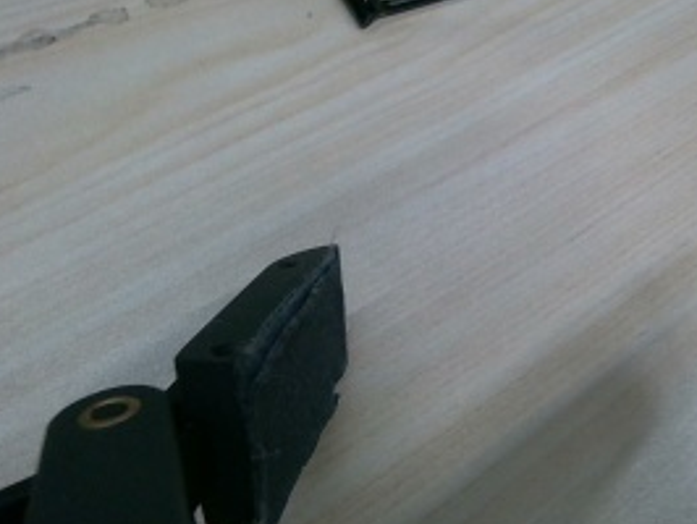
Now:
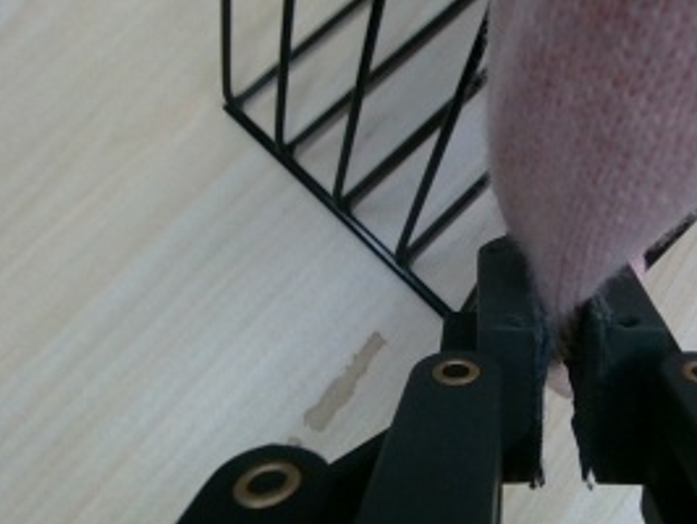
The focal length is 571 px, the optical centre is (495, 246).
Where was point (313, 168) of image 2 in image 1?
out of view
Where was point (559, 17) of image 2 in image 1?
moved
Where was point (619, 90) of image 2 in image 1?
moved
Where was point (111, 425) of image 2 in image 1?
out of view
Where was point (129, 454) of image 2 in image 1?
out of view
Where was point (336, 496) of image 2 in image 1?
on the gripper
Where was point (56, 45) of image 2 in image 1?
out of view
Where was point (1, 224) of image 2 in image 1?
out of view
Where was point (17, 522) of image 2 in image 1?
out of view
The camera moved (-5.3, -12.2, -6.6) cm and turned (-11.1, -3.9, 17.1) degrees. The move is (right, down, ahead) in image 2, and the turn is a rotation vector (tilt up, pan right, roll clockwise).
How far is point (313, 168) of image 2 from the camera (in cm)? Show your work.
In image 1: out of view, so can't triangulate
Depth by eye ~ 22.5 cm
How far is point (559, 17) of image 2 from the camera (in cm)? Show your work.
In image 1: it moved, so can't triangulate
Depth by eye ~ 6.7 cm
